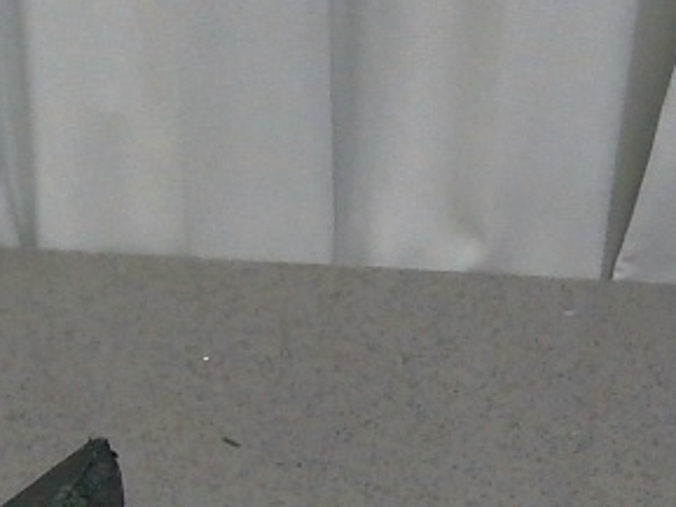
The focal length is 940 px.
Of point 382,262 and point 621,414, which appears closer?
point 621,414

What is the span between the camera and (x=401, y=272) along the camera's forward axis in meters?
0.655

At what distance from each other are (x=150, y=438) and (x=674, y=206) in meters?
0.365

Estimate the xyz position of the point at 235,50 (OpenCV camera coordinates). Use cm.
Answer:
(-6.2, -12.4, 58.6)

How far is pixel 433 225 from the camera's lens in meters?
0.643

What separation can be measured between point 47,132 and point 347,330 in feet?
0.770

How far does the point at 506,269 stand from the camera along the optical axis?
2.142 feet

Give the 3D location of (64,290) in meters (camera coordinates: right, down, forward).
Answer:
(-0.179, 0.025, 0.631)

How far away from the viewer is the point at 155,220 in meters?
0.660

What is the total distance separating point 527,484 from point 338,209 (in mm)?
244

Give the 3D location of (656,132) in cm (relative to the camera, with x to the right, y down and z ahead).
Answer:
(20.2, -7.7, 58.2)

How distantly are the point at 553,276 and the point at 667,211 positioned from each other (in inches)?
3.59

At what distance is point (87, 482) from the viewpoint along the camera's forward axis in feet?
0.301

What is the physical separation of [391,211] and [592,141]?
14.2 centimetres

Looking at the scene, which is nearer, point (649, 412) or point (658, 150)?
point (649, 412)

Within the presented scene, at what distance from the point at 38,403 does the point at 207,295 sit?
0.442ft

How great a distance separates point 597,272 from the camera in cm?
64.6

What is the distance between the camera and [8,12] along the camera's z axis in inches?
23.58

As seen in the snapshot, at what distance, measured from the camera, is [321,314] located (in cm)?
61.2

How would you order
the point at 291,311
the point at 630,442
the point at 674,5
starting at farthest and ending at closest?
the point at 291,311 → the point at 674,5 → the point at 630,442

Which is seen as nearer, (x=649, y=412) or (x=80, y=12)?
(x=649, y=412)

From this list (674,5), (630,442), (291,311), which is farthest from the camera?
(291,311)

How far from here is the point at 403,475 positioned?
487 mm
